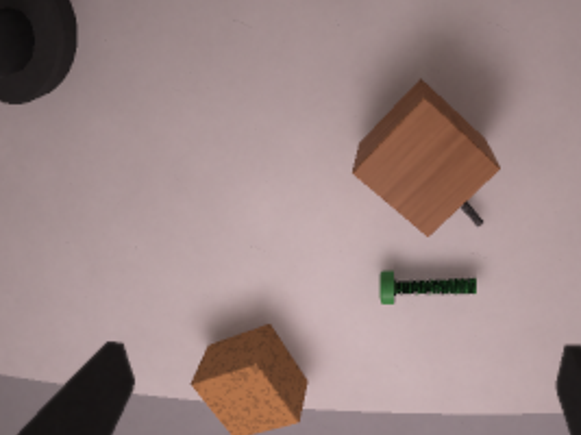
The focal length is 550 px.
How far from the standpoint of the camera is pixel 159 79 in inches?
13.44

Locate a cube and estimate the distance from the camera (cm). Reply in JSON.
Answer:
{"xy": [425, 159], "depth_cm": 27.5}

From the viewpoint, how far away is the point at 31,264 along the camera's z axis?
1.395 feet

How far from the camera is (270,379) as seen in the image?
1.213 feet

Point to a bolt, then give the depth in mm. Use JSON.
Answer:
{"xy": [423, 286], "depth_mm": 352}

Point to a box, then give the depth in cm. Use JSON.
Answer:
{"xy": [251, 383], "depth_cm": 37.0}

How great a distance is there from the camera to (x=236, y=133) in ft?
1.140

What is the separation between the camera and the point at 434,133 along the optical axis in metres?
0.268

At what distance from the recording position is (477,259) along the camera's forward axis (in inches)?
13.89

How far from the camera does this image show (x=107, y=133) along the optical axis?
36.4cm
